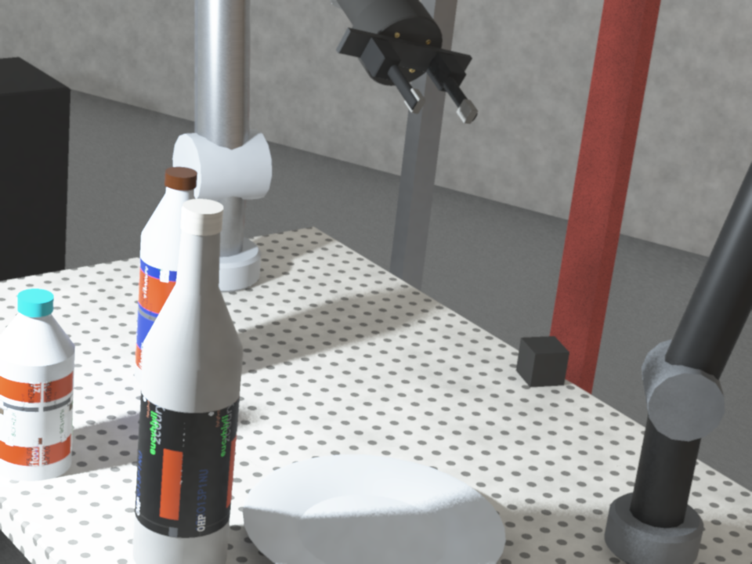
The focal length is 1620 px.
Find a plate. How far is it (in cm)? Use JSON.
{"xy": [370, 515], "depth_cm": 138.0}
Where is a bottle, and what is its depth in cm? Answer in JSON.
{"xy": [36, 392], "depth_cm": 134.6}
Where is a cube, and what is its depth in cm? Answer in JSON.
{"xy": [542, 361], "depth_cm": 163.8}
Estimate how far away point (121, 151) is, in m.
4.925
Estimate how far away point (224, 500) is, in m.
1.261
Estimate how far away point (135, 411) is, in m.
1.513
